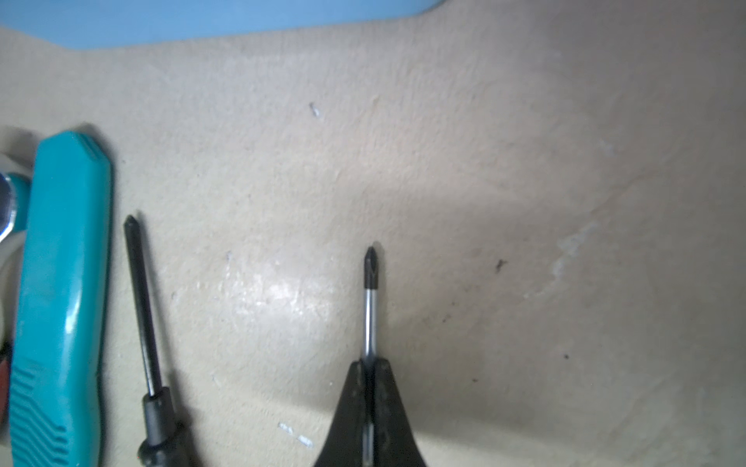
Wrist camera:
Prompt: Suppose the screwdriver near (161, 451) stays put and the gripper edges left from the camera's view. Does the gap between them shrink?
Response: yes

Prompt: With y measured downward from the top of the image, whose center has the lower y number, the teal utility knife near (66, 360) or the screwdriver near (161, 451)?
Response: the teal utility knife

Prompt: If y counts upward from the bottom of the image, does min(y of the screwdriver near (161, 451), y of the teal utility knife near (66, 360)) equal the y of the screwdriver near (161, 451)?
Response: yes

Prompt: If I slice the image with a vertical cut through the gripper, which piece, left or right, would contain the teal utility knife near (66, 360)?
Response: left

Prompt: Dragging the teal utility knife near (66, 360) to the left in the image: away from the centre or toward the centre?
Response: away from the centre

